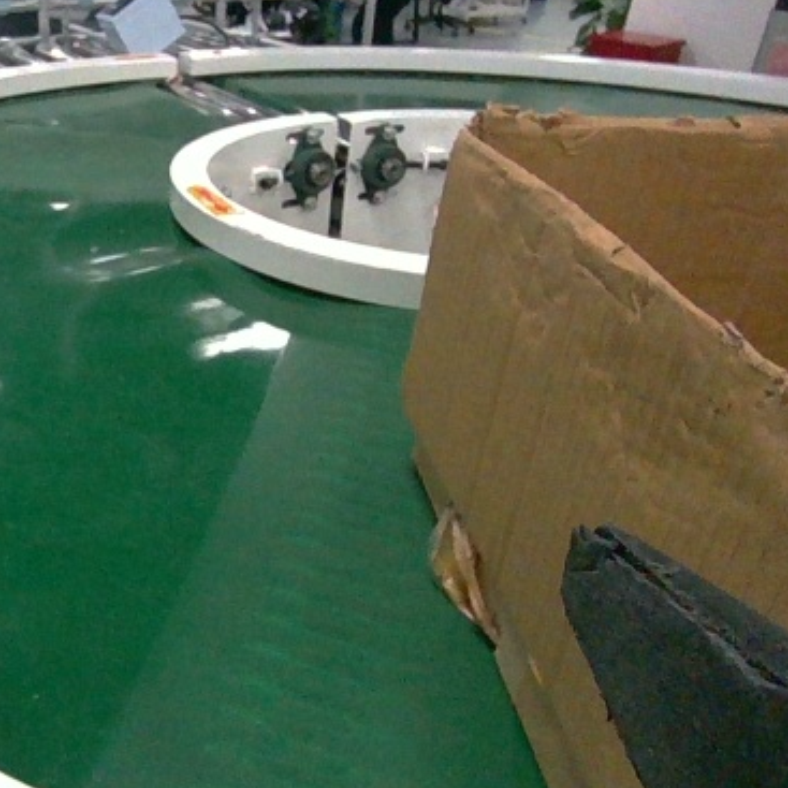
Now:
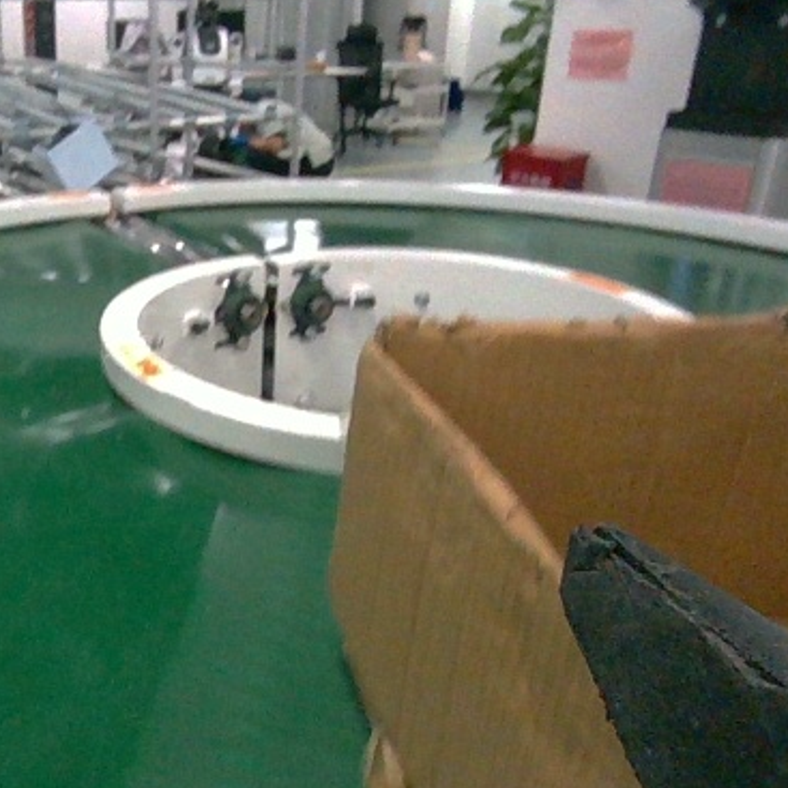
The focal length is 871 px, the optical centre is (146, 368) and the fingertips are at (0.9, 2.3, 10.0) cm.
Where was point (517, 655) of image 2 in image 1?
[613, 388]
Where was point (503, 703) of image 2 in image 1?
[592, 436]
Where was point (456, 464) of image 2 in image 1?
[556, 221]
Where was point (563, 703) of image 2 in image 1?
[663, 414]
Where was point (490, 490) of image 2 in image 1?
[593, 237]
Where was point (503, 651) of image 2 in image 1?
[596, 388]
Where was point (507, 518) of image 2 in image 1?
[612, 255]
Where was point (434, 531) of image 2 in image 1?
[526, 295]
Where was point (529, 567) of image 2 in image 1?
[634, 294]
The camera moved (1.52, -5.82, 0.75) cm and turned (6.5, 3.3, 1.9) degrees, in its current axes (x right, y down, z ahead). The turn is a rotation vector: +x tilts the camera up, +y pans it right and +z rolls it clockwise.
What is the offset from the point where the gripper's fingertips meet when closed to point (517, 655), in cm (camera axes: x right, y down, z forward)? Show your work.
Same point in image 1: (613, 388)
Lens distortion: small
Without the rotation = (613, 388) rotated by (-6.5, -3.3, -1.9) degrees = (556, 471)
Shift in y = 471 − 655 = -184 px
Pixels from centre = 471 − 368 = 103 px
Depth = (focal length × move down − pixels from centre × move ahead) ÷ shift = (871 × (-5.82) − 103 × 0.75) ÷ (-184) = (-5069.22 − 77.25) ÷ (-184) = -5146.47 ÷ (-184) = 28.0 cm
Right of the camera = (x − centre x) × depth ÷ focal length = (517 − 146) × 28.0 ÷ 871 = 11.9 cm
Down from the camera = (y − centre y) × depth ÷ focal length = (655 − 368) × 28.0 ÷ 871 = 9.2 cm
Offset = (right, down, depth) − fingertips = (11.9, 9.2, 28.0) − (0.9, 2.3, 10.0) = (11.0, 6.9, 18.0) cm
If I closed now, would that point be between the fingertips? no
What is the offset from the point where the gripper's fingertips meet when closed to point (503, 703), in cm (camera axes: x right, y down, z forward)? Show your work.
Same point in image 1: (592, 436)
Lens distortion: small
Without the rotation = (592, 436) rotated by (-6.5, -3.3, -1.9) degrees = (540, 520)
Shift in y = 520 − 703 = -183 px
Pixels from centre = 520 − 368 = 152 px
Depth = (focal length × move down − pixels from centre × move ahead) ÷ shift = (871 × (-5.82) − 152 × 0.75) ÷ (-183) = (-5069.22 − 114) ÷ (-183) = -5183.22 ÷ (-183) = 28.3 cm
Right of the camera ≈ 11.7 cm
Down from the camera ≈ 11.0 cm
Offset = (right, down, depth) − fingertips = (11.7, 11.0, 28.3) − (0.9, 2.3, 10.0) = (10.8, 8.7, 18.3) cm
If I closed now, would that point be between the fingertips? no
